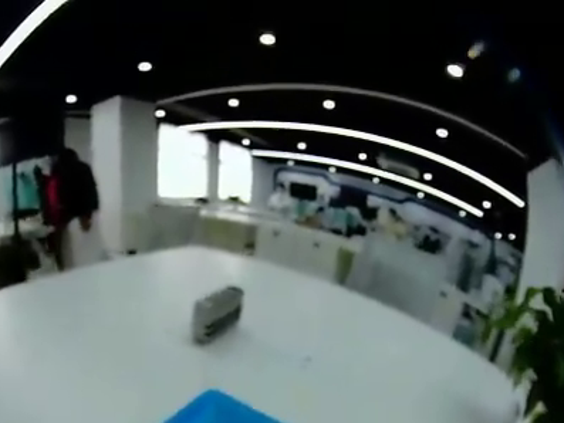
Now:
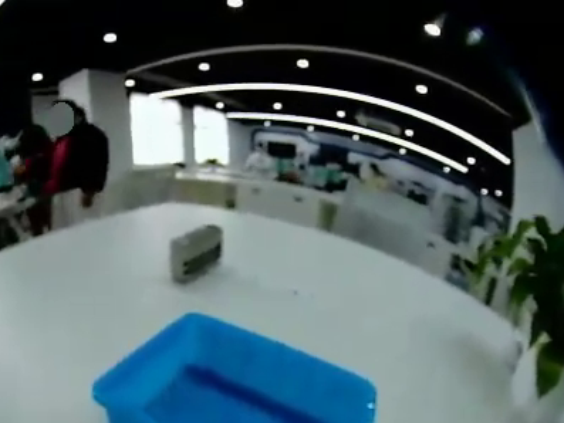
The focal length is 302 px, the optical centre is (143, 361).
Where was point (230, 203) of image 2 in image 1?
[250, 245]
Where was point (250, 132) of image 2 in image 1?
[274, 171]
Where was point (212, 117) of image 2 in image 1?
[237, 153]
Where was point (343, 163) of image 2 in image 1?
[362, 207]
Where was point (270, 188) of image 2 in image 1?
[290, 231]
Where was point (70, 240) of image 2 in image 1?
[93, 280]
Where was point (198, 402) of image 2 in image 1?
out of view
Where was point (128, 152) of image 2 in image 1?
[153, 184]
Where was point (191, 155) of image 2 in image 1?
[214, 190]
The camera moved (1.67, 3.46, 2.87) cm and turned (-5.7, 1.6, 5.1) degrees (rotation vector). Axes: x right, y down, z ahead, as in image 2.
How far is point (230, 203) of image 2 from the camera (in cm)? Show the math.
Match in image 1: (250, 245)
Lens distortion: too large to triangulate
Depth by eye ≈ 329.2 cm
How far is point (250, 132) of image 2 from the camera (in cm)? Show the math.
Match in image 1: (274, 171)
Lens distortion: too large to triangulate
Depth by eye ≈ 445.4 cm
